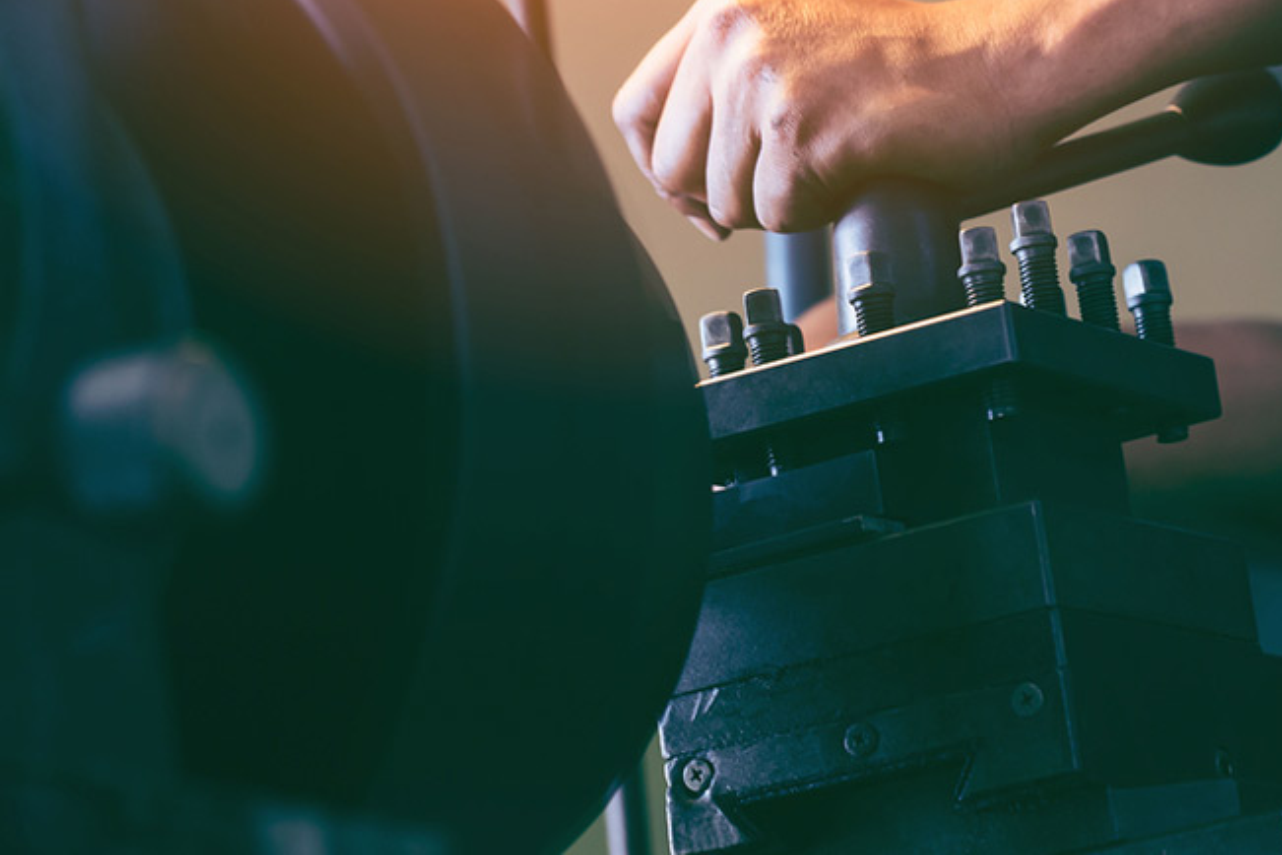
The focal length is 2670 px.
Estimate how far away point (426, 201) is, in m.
0.626
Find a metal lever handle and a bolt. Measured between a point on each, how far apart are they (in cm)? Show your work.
Metal lever handle: pixel (1066, 166), depth: about 81.4 cm
Bolt: pixel (1153, 318), depth: about 79.5 cm
Offset across the image: about 5.2 cm
Depth offset = 81.4 - 79.5 = 1.9 cm
Straight-line distance = sqrt(offset across the image^2 + depth offset^2) = sqrt(5.2^2 + 1.9^2) = 5.5 cm
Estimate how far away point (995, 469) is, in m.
0.737
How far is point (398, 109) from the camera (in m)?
0.630
